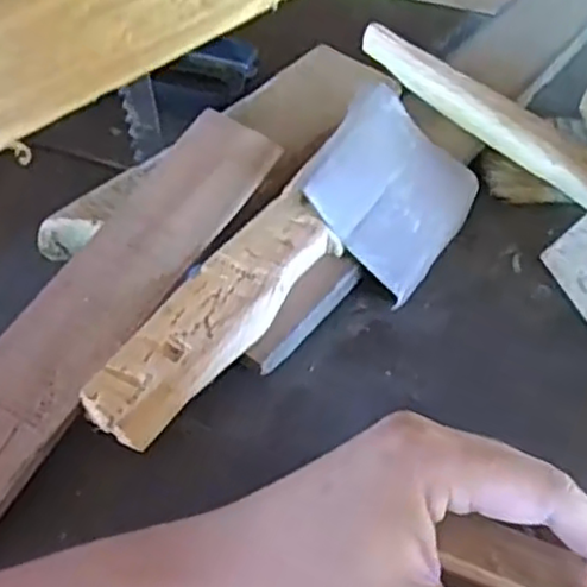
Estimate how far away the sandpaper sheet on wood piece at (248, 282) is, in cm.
37.6
